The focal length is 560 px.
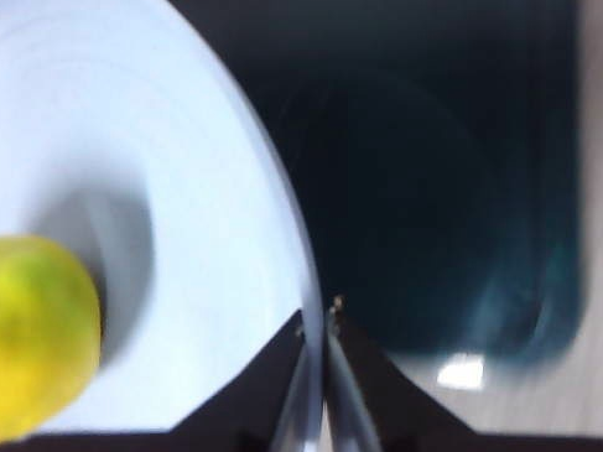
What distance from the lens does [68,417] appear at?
0.208 metres

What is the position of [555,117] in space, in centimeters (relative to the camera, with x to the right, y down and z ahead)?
(8.2, -3.5, 17.8)

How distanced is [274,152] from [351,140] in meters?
0.085

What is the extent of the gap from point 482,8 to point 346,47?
5.0 cm

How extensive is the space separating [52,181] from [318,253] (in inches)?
3.94

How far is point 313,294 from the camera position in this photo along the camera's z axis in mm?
123

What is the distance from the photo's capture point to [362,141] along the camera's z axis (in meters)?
0.210

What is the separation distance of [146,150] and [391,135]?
0.287ft

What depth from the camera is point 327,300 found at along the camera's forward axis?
22.4cm

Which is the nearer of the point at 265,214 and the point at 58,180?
the point at 265,214

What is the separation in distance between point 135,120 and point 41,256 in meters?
0.056

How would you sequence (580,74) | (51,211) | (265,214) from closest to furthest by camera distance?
(265,214) → (580,74) → (51,211)

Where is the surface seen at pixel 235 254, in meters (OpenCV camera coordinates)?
(-0.019, 0.008, 0.160)

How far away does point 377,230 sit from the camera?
0.692ft

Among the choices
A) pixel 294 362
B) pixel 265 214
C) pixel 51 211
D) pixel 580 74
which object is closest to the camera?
pixel 294 362

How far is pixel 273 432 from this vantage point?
8.1cm

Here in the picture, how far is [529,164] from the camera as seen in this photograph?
0.183 m

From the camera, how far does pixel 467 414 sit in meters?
0.205

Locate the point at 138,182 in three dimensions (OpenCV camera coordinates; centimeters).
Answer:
(-5.1, -1.4, 17.6)

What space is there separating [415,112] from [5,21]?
13.6cm

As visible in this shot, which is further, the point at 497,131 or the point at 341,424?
the point at 497,131

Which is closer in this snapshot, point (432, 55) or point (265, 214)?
point (265, 214)

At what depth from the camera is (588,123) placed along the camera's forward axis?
17.8 centimetres
